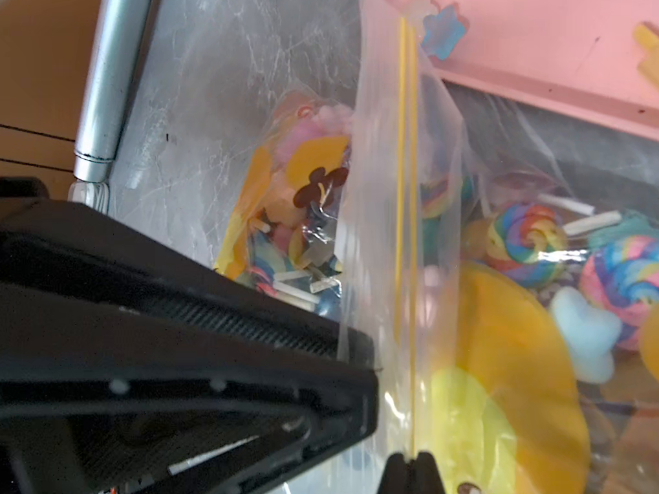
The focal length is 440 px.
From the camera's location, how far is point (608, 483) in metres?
0.096

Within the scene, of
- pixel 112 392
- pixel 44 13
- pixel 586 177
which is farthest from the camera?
pixel 44 13

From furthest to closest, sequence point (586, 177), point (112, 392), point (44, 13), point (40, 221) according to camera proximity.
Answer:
1. point (44, 13)
2. point (586, 177)
3. point (40, 221)
4. point (112, 392)

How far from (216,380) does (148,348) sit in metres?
0.012

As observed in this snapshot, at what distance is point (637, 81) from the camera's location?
12.2cm

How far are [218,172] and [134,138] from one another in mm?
156

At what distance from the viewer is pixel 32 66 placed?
1.713ft

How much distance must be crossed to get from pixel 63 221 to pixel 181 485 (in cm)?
5.9

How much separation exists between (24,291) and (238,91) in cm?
24.3

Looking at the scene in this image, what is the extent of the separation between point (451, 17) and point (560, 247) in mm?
108

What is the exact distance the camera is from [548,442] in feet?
0.339

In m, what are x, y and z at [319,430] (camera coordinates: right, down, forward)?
(-0.001, 0.035, 0.094)

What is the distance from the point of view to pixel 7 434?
0.083 m

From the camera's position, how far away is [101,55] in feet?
1.358

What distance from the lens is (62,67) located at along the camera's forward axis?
53.6 centimetres

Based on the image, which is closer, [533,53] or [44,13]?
[533,53]

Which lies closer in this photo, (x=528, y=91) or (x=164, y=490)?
(x=164, y=490)

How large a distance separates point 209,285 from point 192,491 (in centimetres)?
3.9

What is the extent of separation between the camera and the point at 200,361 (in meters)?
0.083

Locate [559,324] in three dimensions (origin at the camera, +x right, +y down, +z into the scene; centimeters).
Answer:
(6.0, 1.9, 10.6)

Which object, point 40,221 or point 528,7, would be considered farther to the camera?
point 528,7

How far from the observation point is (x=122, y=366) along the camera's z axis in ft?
0.257

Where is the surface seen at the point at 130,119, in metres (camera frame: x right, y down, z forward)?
(-0.177, -0.111, 0.441)
